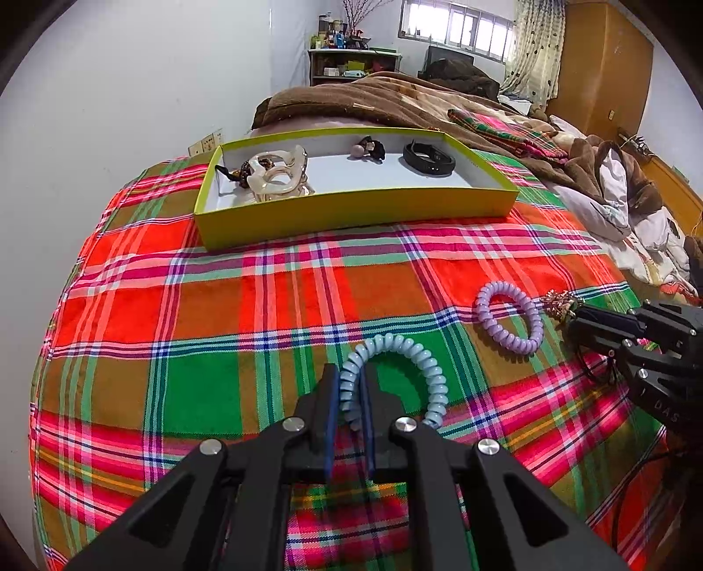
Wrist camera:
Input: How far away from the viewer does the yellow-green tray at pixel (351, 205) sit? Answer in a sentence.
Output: The yellow-green tray at pixel (351, 205) appears at a camera distance of 17.7 cm.
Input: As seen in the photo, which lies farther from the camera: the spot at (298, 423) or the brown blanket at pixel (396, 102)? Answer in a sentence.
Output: Depth comparison of the spot at (298, 423) and the brown blanket at pixel (396, 102): the farther is the brown blanket at pixel (396, 102).
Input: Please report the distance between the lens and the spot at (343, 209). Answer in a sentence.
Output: The spot at (343, 209) has a depth from the camera of 17.8 cm.
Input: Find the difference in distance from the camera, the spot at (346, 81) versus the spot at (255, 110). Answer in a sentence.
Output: Behind the spot at (255, 110), at a greater camera distance, sits the spot at (346, 81), by 48.8 cm.
